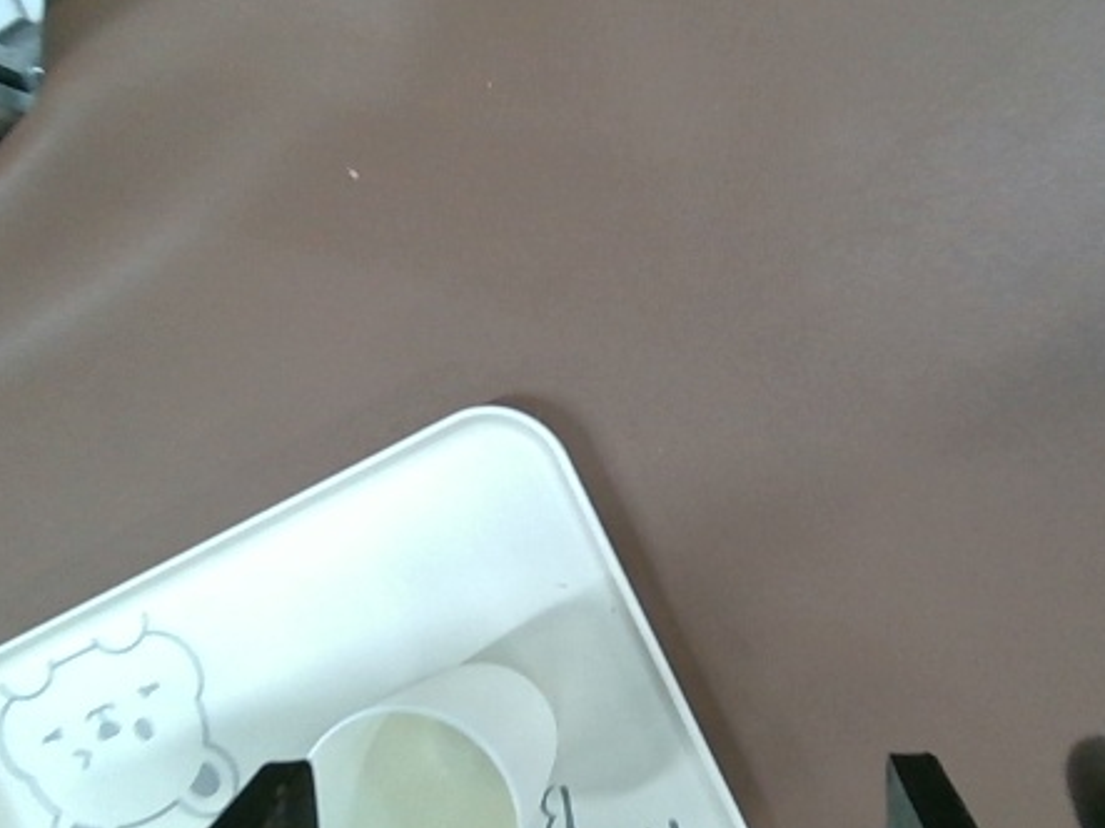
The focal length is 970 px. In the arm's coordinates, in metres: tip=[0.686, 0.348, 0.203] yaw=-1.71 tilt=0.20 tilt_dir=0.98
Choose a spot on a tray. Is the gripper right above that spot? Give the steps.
Tray: at (360, 542)
Going straight down, the gripper lands at: (727, 560)
Error right in the picture ≈ -0.146 m
Error up in the picture ≈ 0.006 m
Picture right, in the arm's axes = (cos(yaw), sin(yaw)) = (cos(-1.71), sin(-1.71)) = (-0.139, -0.990)
Picture up, in the arm's axes = (-sin(yaw), cos(yaw)) = (0.990, -0.139)
Move = error right · picture right + error up · picture up = -0.146 · (-0.139, -0.990) + 0.006 · (0.990, -0.139) = (0.026, 0.144) m
New position = tip + move = (0.686, 0.348) + (0.026, 0.144) = (0.712, 0.492) m
Length of the move = √(0.026² + 0.144²) = 0.146 m
Lined up (within 0.02 m)? 0.146 ≥ 0.02, so no
